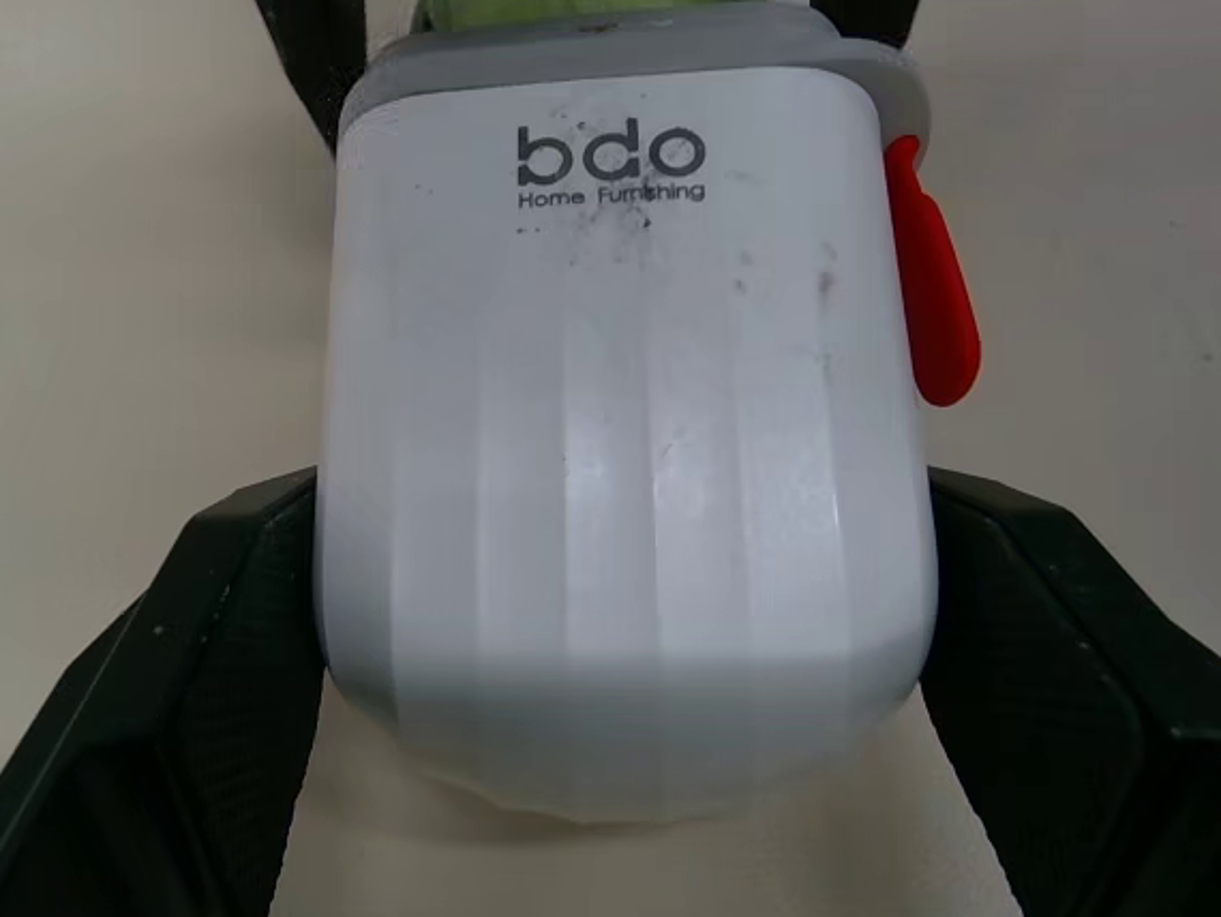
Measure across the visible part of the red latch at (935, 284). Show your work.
True span ≈ 3.1 cm
Edge pixels: (913, 138), (954, 403)
Apparent span = √((954 − 913)² + (403 − 138)²) = 268 px
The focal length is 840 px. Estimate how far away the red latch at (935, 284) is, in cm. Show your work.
Distance = focal length × true span / apparent span = 840 × 3.1 / 268 = 9.7 cm
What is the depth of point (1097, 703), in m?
0.061
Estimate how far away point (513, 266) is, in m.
0.080
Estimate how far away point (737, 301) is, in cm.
7.7
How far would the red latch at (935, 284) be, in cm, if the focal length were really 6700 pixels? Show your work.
Distance = focal length × true span / apparent span = 6700 × 3.1 / 268 = 77.5 cm
